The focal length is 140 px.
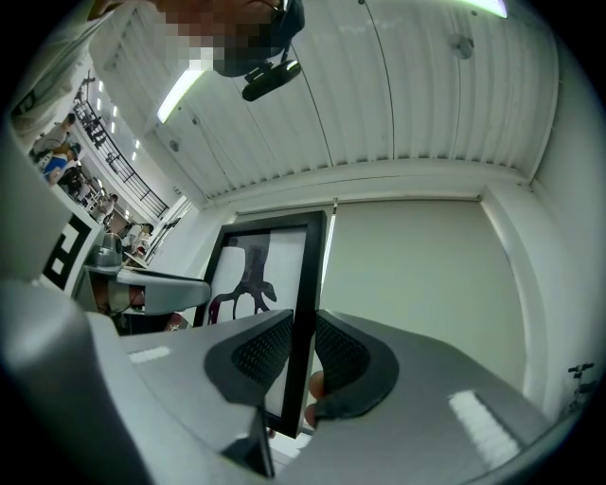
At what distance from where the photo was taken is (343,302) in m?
0.963

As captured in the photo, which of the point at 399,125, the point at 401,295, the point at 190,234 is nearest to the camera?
the point at 401,295

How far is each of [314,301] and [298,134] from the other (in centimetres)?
177.2

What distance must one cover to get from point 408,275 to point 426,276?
0.137 m

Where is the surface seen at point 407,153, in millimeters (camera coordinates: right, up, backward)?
(1100, 937, -1210)

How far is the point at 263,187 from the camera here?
6.514 ft

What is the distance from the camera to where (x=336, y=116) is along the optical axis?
1.138m

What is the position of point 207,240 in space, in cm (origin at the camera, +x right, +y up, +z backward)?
(-147.7, 0.9, -191.6)

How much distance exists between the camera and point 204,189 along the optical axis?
99.25 inches

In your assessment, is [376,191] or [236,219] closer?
[376,191]

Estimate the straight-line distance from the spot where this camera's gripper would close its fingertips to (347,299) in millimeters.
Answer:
984

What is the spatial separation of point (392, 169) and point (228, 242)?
5.457ft

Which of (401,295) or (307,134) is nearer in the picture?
(401,295)

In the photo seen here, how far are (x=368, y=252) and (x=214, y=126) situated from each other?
2364 millimetres

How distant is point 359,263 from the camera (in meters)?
1.097

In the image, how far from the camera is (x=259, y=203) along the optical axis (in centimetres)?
208.6

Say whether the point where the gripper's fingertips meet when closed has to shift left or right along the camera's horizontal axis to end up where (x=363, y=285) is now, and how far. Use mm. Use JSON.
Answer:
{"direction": "right", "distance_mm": 429}

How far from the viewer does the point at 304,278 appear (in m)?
0.119

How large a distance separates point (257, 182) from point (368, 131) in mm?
1707

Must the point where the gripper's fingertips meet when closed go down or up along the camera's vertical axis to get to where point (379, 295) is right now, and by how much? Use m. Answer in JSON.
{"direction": "down", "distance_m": 0.327}

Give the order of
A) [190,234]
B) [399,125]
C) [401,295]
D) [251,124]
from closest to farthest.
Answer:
[401,295] < [399,125] < [251,124] < [190,234]

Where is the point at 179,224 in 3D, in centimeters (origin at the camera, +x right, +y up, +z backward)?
(-338.5, 44.8, -309.2)

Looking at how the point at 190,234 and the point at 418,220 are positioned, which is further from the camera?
the point at 190,234

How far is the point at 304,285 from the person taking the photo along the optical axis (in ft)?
0.383

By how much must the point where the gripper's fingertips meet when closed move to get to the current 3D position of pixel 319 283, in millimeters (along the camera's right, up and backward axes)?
(19, 17, -11)

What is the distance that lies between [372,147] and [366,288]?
4.639 ft

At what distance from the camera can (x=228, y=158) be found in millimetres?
1814
